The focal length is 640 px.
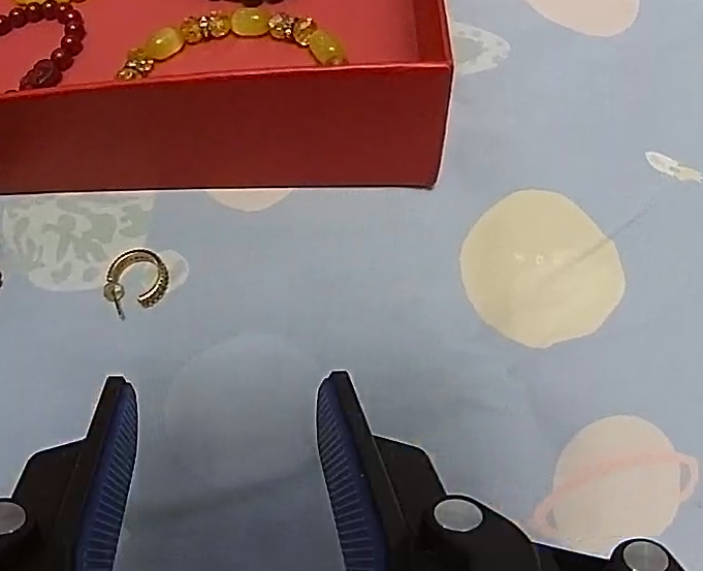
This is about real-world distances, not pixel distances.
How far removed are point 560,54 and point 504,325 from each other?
3.98 inches

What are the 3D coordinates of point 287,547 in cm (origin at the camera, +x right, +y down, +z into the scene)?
(-1.3, 6.2, 14.2)

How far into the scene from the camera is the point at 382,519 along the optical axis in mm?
85

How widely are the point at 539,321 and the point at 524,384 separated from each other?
1.8cm

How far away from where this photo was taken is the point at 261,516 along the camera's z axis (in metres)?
0.15

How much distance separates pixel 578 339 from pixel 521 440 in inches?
1.21

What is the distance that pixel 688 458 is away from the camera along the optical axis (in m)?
0.15

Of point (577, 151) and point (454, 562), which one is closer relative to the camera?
point (454, 562)

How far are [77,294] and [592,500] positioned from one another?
14.9cm

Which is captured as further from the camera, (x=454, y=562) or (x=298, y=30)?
(x=298, y=30)

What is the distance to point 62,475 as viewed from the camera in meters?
0.09

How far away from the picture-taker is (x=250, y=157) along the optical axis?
6.60 inches

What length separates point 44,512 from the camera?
7.9 centimetres

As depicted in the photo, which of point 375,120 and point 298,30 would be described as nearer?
point 375,120

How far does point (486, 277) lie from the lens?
17.0 centimetres

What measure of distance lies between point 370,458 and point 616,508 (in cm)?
8.4

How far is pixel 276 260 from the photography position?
17.4cm

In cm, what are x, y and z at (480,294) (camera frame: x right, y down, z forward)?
(3.4, 0.3, 16.8)

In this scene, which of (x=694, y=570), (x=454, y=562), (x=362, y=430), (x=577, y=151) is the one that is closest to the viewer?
(x=454, y=562)

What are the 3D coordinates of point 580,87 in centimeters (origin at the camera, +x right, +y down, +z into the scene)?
(7.8, -6.3, 19.6)

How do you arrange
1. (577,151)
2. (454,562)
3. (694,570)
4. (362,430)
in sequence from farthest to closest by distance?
(577,151) > (694,570) > (362,430) > (454,562)

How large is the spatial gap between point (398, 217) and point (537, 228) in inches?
1.56

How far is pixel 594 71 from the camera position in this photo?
0.653 ft
